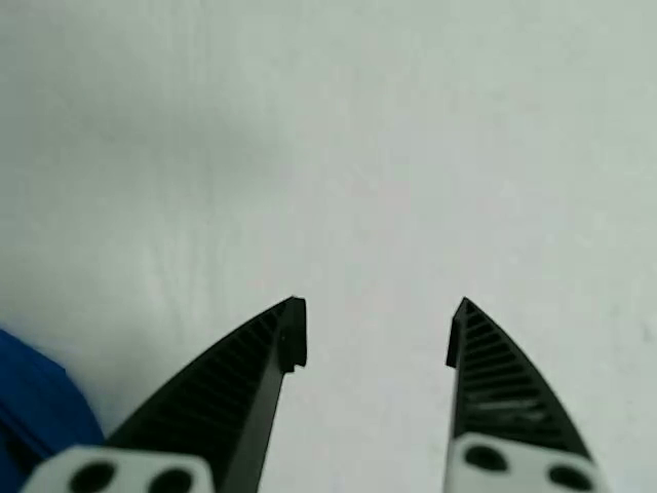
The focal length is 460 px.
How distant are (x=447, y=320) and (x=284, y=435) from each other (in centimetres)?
9.6

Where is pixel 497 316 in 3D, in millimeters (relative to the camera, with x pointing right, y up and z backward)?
(78, -33, -215)

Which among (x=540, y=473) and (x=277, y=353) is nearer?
(x=540, y=473)

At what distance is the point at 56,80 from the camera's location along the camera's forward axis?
19.8 cm

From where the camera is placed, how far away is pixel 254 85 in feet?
0.649

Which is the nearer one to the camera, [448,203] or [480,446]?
[480,446]

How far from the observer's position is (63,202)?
20.8 cm

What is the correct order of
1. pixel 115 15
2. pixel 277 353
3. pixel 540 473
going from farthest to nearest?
pixel 115 15 > pixel 277 353 > pixel 540 473

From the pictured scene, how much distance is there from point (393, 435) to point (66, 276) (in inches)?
6.75

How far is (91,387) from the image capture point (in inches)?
8.78

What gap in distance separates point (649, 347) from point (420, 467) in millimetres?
122

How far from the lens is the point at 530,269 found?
0.691 feet

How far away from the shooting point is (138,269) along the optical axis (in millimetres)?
213

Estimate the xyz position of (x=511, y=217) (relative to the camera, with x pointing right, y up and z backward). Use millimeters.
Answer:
(81, 13, -207)

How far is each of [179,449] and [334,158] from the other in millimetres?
146

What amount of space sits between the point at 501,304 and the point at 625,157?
83mm

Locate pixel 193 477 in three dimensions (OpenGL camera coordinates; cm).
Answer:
(-2.1, -3.6, -7.3)

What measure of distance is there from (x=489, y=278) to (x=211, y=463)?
0.164 metres

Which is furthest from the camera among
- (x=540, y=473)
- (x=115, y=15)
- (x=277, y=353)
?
(x=115, y=15)

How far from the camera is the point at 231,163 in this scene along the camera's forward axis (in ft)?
0.669

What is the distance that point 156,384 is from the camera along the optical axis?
0.730 feet

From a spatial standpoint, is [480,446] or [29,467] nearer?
[480,446]

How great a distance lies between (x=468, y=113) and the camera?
19.9cm
